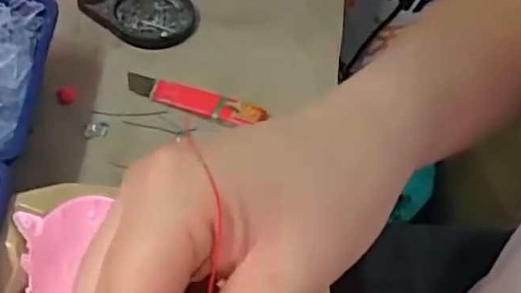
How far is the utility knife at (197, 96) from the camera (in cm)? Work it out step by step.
Edge pixels: (127, 78), (265, 120)
True span across the view: about 10.5 cm
Apparent span = sqrt((265 - 127)^2 + (120 - 78)^2) = 144 px
Focal length: about 590 px
Distance = focal length * true span / apparent span = 590 * 10.5 / 144 = 43.0 cm
